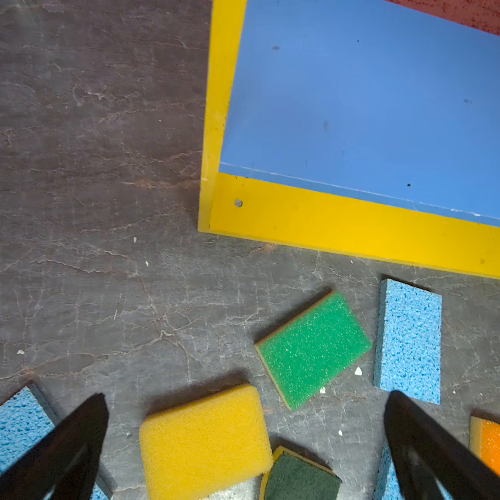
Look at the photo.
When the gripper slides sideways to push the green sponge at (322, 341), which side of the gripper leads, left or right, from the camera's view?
Right.
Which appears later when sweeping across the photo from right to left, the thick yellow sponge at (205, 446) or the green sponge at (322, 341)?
The thick yellow sponge.
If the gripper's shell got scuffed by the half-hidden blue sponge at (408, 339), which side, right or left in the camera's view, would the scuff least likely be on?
Left.
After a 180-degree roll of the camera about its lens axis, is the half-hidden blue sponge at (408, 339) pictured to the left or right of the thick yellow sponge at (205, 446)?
Left.
